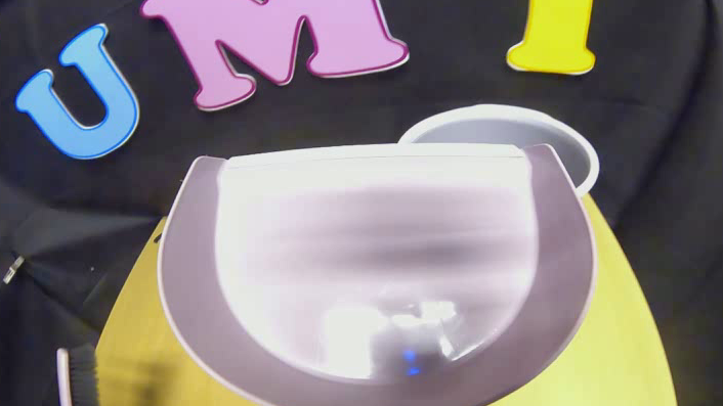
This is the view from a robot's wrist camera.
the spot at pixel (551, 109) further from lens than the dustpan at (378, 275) yes
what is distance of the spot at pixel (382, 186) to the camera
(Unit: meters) around 0.168 meters
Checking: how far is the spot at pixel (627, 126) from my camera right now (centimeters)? around 44.0 centimeters
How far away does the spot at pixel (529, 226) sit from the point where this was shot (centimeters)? around 15.2 centimeters
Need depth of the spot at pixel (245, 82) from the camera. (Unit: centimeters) around 45.5 centimeters
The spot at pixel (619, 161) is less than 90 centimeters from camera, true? yes
